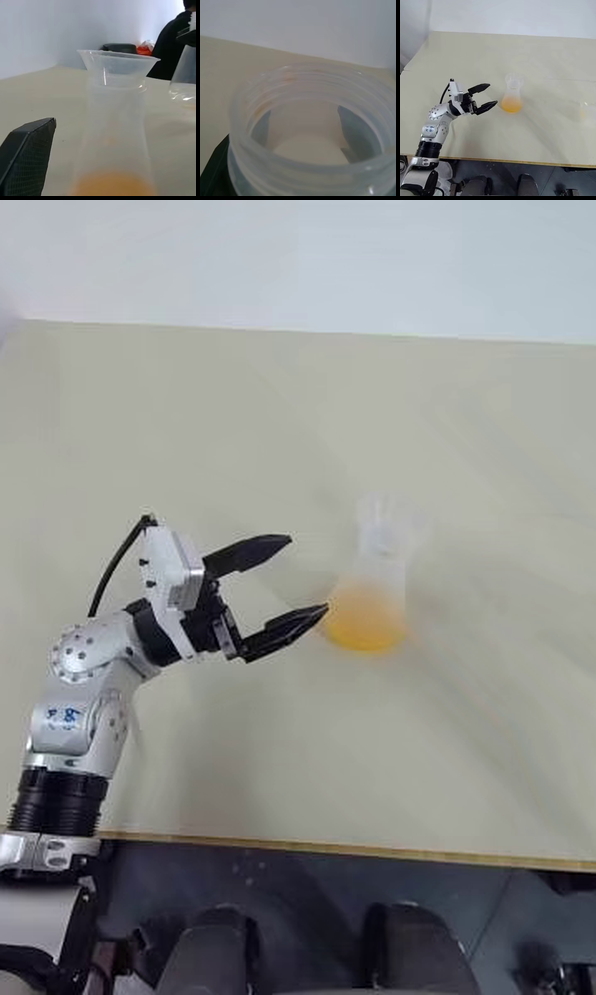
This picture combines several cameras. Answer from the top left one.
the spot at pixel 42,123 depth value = 89 mm.
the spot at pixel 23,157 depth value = 67 mm.
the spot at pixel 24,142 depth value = 69 mm.
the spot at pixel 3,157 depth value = 64 mm.
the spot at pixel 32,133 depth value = 76 mm.
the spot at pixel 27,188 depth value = 69 mm.
